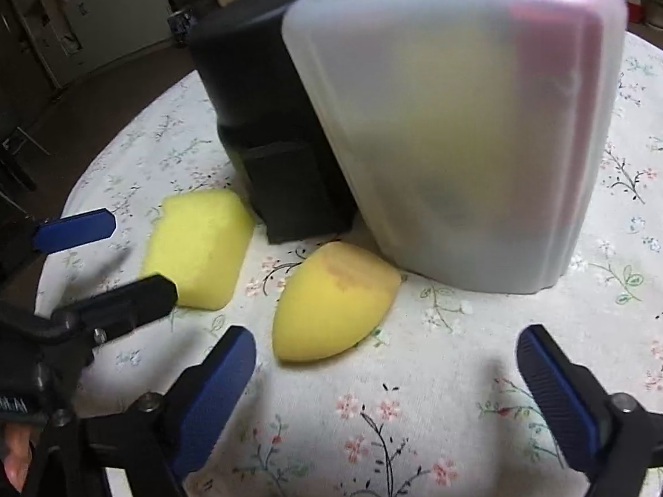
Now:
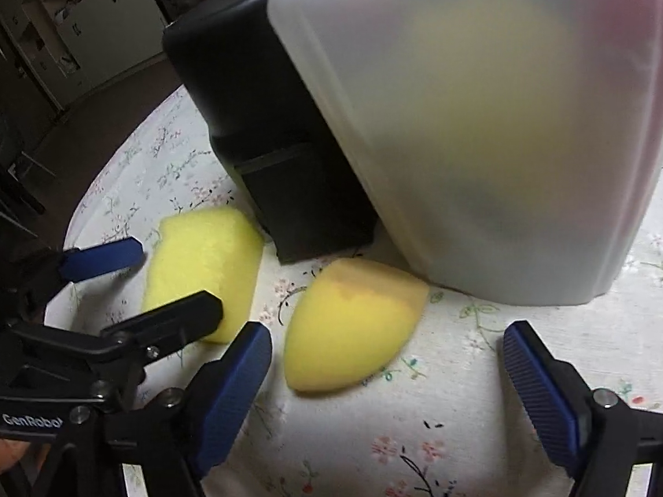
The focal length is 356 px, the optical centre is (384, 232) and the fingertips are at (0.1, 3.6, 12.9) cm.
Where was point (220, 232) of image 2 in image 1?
[216, 212]
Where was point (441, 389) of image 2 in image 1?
[400, 356]
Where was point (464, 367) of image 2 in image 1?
[421, 339]
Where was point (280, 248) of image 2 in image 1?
[270, 229]
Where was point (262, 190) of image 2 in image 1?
[259, 178]
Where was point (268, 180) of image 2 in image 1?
[264, 169]
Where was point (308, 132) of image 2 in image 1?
[305, 129]
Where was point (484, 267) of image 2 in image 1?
[444, 256]
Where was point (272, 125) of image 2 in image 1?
[273, 120]
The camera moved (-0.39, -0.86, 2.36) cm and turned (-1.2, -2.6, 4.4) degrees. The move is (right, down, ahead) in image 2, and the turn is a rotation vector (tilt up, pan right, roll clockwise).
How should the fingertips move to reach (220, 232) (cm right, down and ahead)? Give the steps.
Same point in image 1: (216, 212)
Lens distortion: too large to triangulate
Estimated depth ≈ 15.6 cm
Right of the camera ≈ -7.8 cm
Down from the camera ≈ 0.0 cm
From the fingertips = (right, down, depth) - fingertips = (-7.8, 0.0, 15.6) - (0.1, 3.6, 12.9) = (-7.9, -3.6, 2.7) cm
Is that point where the fingertips would close? no
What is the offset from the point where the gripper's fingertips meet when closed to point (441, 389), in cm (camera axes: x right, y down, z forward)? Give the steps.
Same point in image 1: (400, 356)
Lens distortion: too large to triangulate
Estimated depth ≈ 11.8 cm
Right of the camera ≈ 2.0 cm
Down from the camera ≈ 5.7 cm
From the fingertips = (right, down, depth) - fingertips = (2.0, 5.7, 11.8) - (0.1, 3.6, 12.9) = (1.9, 2.1, -1.1) cm
Is that point where the fingertips would close? maybe
